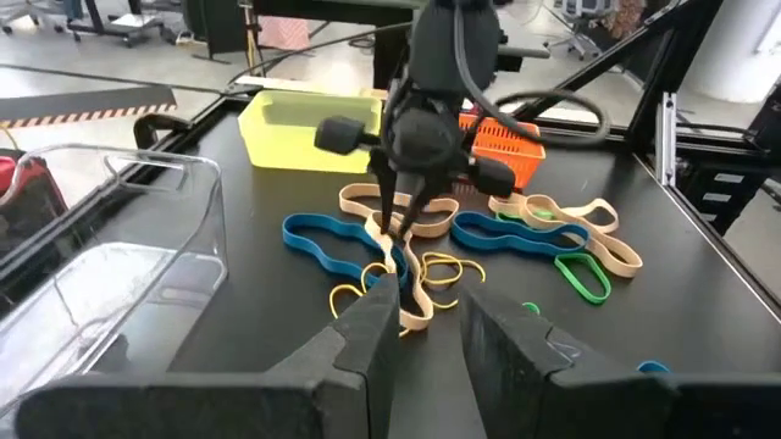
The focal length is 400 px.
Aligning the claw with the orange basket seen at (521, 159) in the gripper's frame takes 15.6 centimetres to the right and 4.2 centimetres down.
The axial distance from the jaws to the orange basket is 42.0 centimetres.
